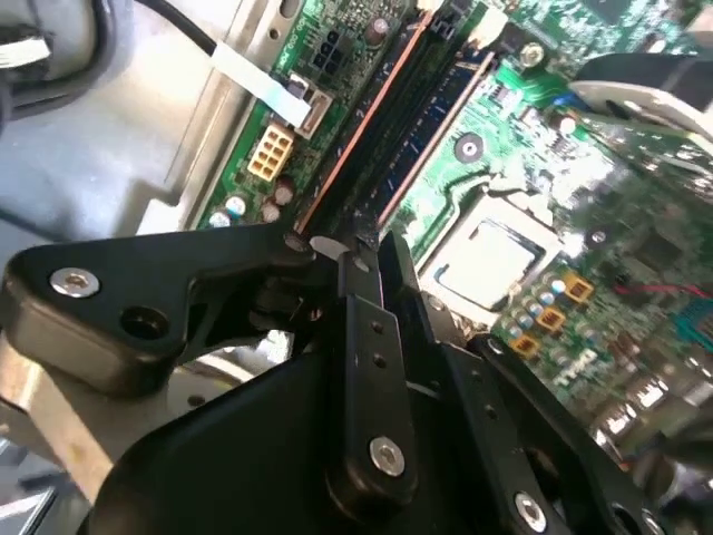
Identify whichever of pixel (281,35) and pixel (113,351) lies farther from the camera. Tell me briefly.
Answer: Pixel (281,35) is farther.
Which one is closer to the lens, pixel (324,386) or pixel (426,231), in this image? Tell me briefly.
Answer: Pretty sure it's pixel (324,386).
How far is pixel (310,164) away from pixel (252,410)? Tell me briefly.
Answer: It's about 12.0 cm.
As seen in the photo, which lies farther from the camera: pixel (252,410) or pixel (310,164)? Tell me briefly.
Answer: I'd go with pixel (310,164).
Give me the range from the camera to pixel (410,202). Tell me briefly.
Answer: Estimated at 18.7 cm.
